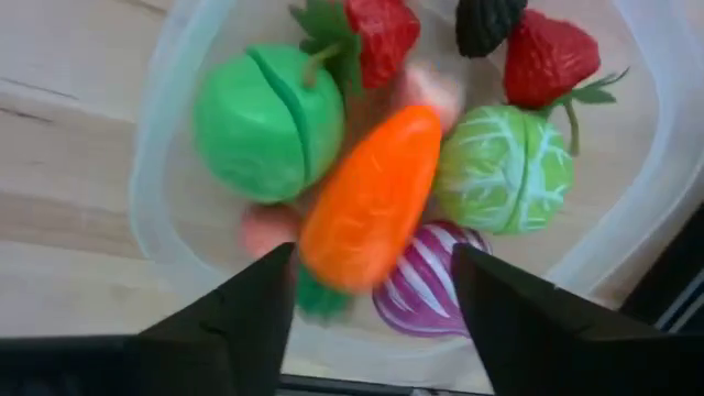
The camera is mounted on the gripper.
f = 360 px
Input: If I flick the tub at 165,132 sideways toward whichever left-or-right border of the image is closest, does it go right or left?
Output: left
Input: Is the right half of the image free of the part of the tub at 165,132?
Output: yes
